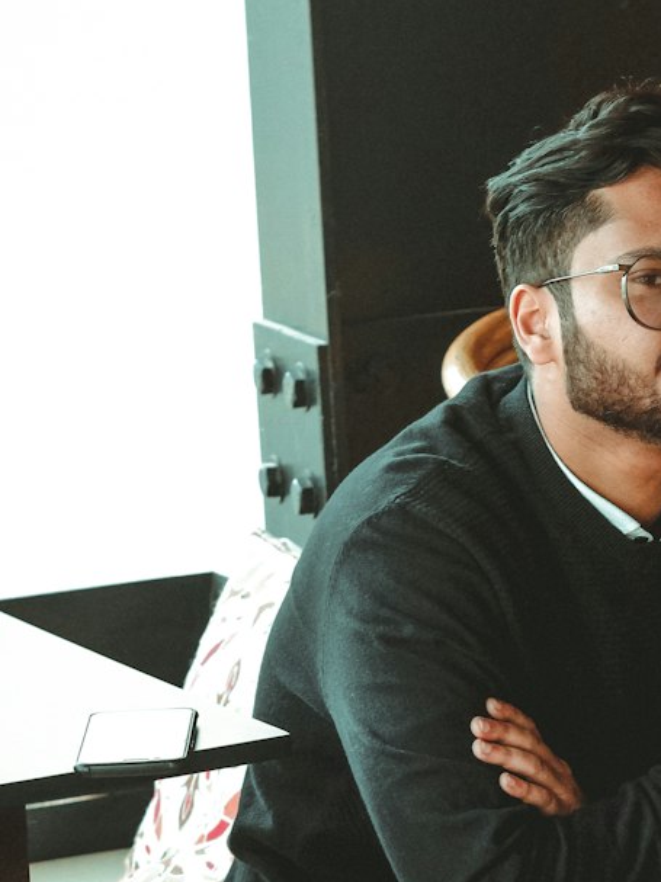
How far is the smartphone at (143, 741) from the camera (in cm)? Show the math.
Edges: (79, 745), (195, 739)
Real size across the view ~ 7.8 cm
Size in the image = sqrt((195 - 79)**2 + (745 - 739)**2) = 116 px
Focal length ~ 4990 px
Distance from the camera = focal length * real size / size in the image = 4990 * 7.8 / 116 = 335.5 cm
